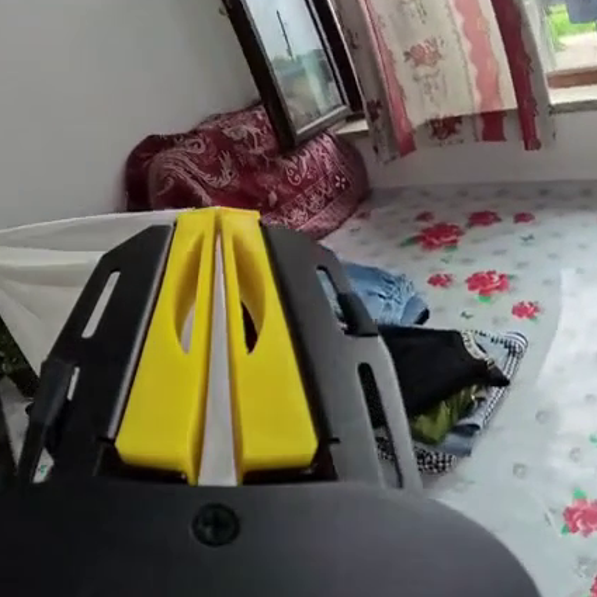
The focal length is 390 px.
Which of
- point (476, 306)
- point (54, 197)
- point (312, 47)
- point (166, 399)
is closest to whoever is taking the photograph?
point (166, 399)

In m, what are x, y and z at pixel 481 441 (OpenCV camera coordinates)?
(0.373, 0.292, 0.753)

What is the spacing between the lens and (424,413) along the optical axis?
0.686 m

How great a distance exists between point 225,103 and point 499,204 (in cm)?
143.1

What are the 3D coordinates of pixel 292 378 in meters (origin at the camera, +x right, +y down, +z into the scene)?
(-0.001, 0.015, 0.075)

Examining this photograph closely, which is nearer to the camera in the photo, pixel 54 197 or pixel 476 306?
pixel 476 306

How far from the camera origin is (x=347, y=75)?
1.838m

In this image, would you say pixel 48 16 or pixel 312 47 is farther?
pixel 312 47

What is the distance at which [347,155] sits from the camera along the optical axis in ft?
6.133

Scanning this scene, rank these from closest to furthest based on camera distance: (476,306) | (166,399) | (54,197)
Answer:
(166,399)
(476,306)
(54,197)

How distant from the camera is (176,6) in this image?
158.1cm

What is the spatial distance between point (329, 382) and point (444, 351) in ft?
2.426

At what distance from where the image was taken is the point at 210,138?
1569 millimetres

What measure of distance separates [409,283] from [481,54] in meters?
0.998

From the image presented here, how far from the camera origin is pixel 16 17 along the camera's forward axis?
108.0cm

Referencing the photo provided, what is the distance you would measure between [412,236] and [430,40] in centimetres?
77.6

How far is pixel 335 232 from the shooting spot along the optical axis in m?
1.721

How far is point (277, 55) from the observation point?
1616 millimetres

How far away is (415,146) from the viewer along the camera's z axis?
1628 mm

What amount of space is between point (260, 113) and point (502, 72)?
1.083 m

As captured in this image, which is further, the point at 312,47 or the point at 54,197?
the point at 312,47

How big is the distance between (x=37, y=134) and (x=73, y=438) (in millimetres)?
1759

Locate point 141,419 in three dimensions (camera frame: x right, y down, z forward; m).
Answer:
(-0.027, 0.022, 0.065)
